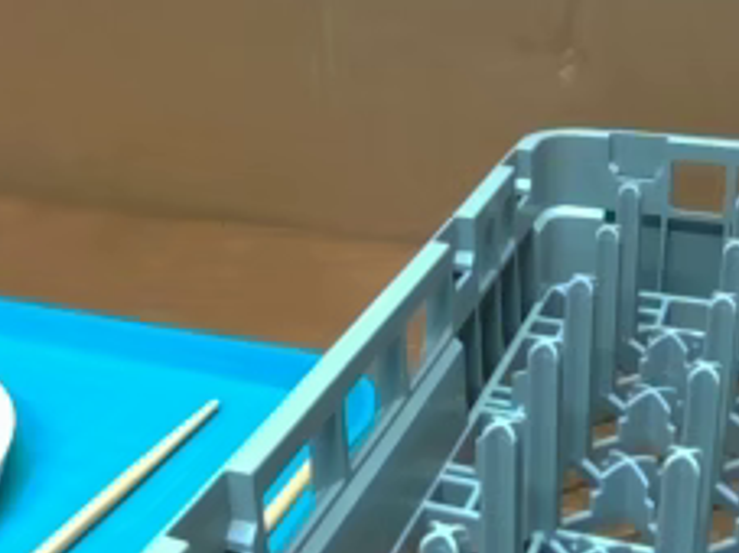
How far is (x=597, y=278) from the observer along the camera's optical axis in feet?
1.639

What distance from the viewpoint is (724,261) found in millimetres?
500

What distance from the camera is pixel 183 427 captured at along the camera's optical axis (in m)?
0.473

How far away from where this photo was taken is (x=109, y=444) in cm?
47.2

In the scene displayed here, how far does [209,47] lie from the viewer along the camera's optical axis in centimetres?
67.4

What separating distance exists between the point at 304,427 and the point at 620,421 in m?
0.199

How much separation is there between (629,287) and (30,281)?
1.179ft

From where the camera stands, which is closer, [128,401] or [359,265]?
[128,401]

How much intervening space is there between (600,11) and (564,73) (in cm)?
4.0

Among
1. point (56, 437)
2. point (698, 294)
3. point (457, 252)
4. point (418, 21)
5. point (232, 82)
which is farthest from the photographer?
point (232, 82)

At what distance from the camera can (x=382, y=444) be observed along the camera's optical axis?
357 mm

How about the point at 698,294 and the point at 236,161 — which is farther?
the point at 236,161

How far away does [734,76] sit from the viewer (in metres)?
0.554

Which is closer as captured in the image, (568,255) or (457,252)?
(457,252)

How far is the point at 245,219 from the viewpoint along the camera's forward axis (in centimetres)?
71.8

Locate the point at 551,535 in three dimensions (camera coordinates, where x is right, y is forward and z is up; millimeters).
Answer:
(65, 373, -92)

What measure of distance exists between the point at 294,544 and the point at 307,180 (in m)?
0.405

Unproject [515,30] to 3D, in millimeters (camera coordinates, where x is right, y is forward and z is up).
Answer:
(83, 591, 138)

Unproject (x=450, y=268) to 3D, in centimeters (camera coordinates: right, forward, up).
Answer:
(3.2, 40.9, 0.3)

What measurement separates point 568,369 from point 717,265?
0.138 meters

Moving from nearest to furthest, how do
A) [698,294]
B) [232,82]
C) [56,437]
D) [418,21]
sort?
[56,437]
[698,294]
[418,21]
[232,82]

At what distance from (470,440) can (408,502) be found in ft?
0.225

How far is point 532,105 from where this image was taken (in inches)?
23.82
